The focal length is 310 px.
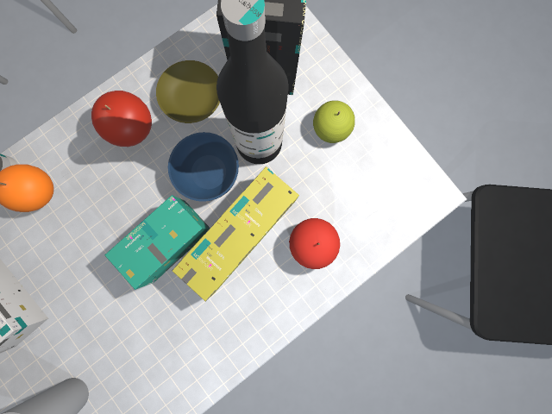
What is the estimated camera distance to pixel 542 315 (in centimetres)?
85.8

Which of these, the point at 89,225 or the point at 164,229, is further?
the point at 89,225

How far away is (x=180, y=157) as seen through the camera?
48.0 centimetres

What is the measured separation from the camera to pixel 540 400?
4.184 feet

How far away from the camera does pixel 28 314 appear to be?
1.477 feet

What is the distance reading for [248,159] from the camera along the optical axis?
19.11 inches

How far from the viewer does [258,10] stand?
21.0 centimetres

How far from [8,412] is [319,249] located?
0.416m

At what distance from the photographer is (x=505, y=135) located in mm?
1390

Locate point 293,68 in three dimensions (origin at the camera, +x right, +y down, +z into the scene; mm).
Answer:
(25, -197, 439)

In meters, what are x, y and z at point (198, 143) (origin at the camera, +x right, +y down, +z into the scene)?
(-0.121, -0.100, 0.484)

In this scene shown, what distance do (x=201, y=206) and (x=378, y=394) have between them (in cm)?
121.6

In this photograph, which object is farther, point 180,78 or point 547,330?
point 547,330

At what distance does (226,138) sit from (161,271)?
0.232 m

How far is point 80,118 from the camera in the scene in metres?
0.509

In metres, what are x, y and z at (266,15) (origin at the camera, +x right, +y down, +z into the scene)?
(-0.010, -0.215, 0.346)

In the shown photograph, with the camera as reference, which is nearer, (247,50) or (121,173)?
(247,50)

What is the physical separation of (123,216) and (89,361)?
0.225 meters

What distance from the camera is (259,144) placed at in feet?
1.311

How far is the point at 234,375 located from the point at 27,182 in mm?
413

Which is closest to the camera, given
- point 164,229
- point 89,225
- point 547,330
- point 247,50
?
point 247,50

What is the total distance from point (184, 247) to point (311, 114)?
29.6cm

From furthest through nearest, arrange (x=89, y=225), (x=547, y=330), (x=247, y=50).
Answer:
(x=547, y=330) → (x=89, y=225) → (x=247, y=50)
